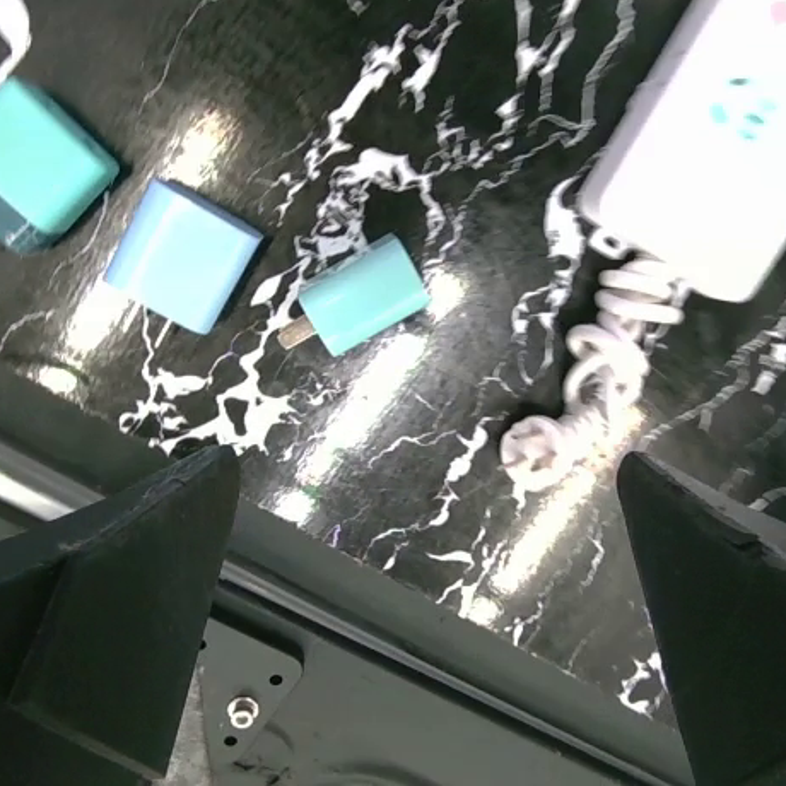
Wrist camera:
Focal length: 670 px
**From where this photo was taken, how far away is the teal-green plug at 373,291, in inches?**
Around 9.3 inches.

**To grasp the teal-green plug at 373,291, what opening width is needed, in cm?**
Around 2.8 centimetres.

